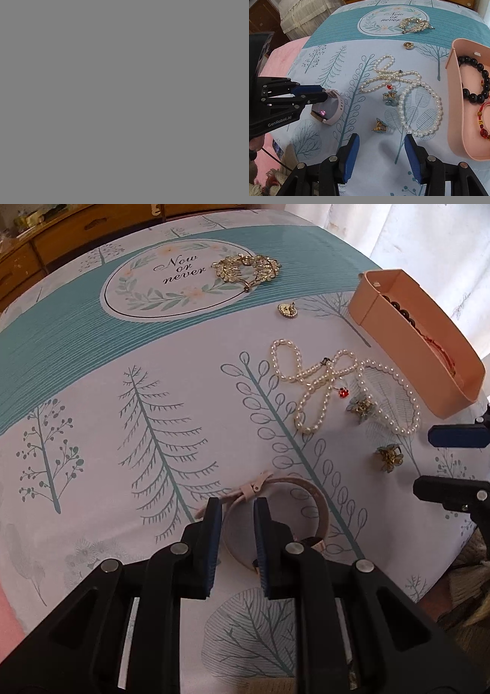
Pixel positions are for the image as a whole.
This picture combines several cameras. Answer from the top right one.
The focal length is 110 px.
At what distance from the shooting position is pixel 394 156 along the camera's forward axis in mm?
135

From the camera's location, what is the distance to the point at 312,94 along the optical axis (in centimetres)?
15.9

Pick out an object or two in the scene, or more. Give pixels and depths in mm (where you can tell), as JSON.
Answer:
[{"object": "round pearl bracelet", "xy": [437, 104]}, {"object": "gold leaf brooch", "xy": [415, 25], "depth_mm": 223}, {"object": "pink watch", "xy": [332, 108], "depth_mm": 188}, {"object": "black bead bracelet", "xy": [485, 78]}, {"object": "small gold pendant", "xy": [408, 45], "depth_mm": 196}, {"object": "red string bracelet", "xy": [487, 130]}]

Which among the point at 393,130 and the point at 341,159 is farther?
the point at 393,130

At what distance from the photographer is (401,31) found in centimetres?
22.5

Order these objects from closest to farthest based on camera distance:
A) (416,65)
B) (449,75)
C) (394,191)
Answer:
(394,191), (449,75), (416,65)

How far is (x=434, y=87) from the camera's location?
0.502 ft

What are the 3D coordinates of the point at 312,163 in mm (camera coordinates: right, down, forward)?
(-111, 118, 168)

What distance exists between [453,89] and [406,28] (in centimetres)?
18.8

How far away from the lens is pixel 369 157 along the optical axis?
14.5 cm

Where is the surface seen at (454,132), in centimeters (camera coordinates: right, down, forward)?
(9.9, 3.8, 10.1)

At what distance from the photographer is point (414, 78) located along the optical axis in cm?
16.9

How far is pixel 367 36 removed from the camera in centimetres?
24.8

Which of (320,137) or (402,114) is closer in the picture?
(402,114)

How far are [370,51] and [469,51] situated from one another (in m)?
0.196

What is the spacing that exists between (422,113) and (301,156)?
0.785 ft

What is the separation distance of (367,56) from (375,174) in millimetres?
208

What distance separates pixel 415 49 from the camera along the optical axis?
191mm
